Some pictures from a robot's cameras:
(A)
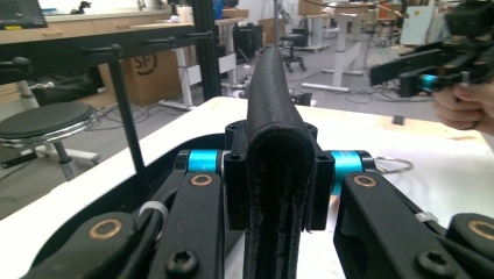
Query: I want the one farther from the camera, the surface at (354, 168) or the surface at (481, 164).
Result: the surface at (481, 164)
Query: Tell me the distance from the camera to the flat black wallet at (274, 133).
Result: 6.9cm
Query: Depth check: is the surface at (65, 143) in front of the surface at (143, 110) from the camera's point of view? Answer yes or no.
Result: yes
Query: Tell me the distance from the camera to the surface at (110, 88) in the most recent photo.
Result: 256.7cm
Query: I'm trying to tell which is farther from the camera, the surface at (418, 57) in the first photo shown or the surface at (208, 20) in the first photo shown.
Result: the surface at (208, 20) in the first photo shown
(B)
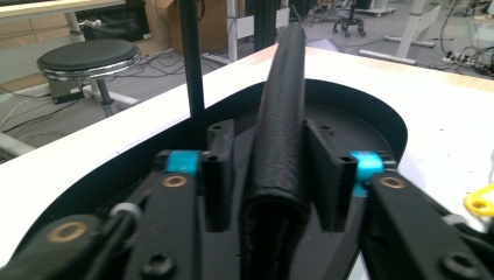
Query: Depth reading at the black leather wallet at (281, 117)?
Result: 11.1cm
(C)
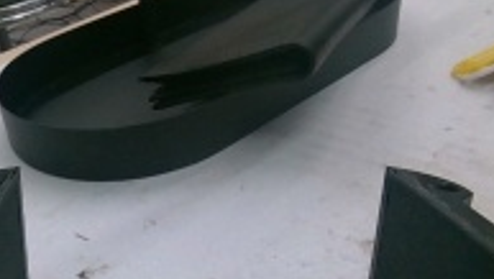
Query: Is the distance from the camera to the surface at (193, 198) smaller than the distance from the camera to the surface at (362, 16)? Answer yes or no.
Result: yes
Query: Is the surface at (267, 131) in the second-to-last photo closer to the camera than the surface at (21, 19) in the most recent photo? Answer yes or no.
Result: yes
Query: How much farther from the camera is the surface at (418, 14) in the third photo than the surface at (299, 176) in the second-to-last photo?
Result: 35.7cm
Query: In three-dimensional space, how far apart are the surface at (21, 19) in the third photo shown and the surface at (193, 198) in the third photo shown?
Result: 93.2cm
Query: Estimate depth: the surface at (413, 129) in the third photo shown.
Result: 30.2cm
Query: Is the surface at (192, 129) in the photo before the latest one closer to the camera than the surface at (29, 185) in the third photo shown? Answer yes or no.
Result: yes
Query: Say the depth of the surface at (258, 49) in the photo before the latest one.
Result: 126.8cm
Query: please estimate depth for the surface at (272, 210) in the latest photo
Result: 24.8cm
